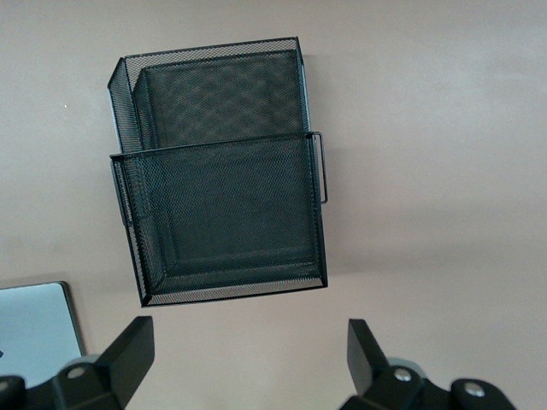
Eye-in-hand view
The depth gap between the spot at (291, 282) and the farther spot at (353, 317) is sixteen centimetres.
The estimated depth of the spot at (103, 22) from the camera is fifty-one centimetres.
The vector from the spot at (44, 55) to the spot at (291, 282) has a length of fifty-two centimetres.
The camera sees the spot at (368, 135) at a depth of fifty-four centimetres.
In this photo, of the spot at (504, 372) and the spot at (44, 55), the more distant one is the spot at (504, 372).
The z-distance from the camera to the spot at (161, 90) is fifty-three centimetres.
